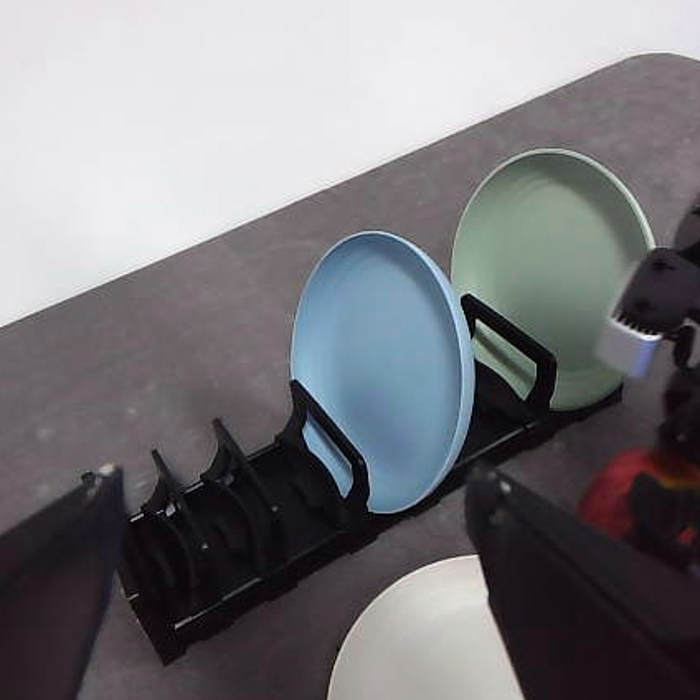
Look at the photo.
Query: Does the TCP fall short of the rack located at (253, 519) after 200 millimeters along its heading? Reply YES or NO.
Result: YES
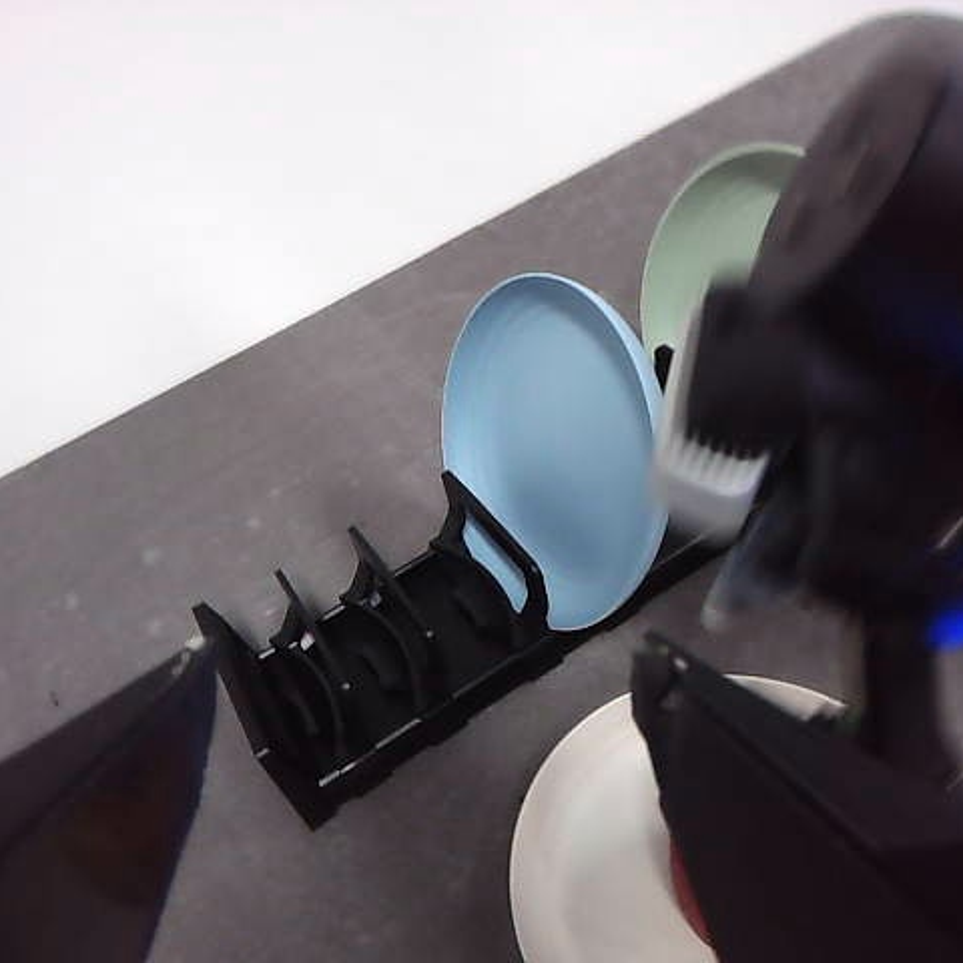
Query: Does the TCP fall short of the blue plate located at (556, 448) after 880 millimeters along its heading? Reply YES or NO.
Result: NO
